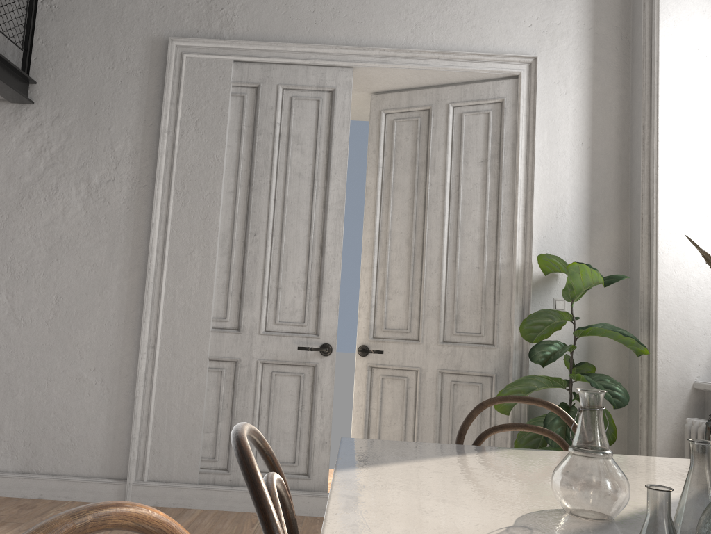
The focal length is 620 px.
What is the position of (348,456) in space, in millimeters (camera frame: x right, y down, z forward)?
(-16, 449, 1504)

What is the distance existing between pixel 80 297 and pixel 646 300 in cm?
340

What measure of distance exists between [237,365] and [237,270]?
23.3 inches

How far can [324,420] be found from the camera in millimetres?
3777

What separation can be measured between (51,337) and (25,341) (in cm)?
17

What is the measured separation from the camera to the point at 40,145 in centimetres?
396

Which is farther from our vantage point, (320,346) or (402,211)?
(402,211)

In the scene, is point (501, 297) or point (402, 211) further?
point (402, 211)

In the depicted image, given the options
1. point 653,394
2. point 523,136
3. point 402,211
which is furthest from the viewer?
point 402,211

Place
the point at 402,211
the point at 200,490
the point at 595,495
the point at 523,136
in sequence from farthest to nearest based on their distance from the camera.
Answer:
the point at 402,211
the point at 523,136
the point at 200,490
the point at 595,495

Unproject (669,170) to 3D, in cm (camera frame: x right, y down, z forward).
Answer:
(180, -59, 353)

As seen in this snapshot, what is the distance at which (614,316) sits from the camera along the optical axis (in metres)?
3.81

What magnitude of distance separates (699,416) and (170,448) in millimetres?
3048

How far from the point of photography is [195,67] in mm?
4007

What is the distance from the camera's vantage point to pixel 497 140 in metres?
4.01

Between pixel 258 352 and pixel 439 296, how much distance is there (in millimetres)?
1217

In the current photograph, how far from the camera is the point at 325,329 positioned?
3836 mm

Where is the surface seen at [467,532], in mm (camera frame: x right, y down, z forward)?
(173, 401, 948)

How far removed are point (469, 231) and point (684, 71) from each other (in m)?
1.54

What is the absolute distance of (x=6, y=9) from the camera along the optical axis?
4.06 meters

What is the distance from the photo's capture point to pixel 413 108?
426 centimetres

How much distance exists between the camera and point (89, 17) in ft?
13.3
